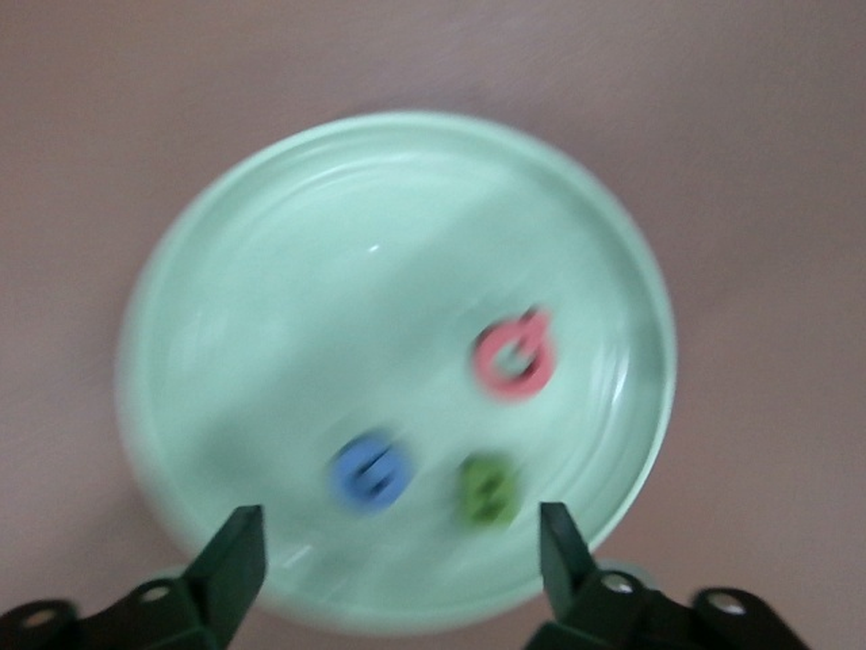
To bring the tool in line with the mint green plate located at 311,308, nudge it left.
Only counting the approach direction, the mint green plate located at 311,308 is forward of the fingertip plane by 1.9in.
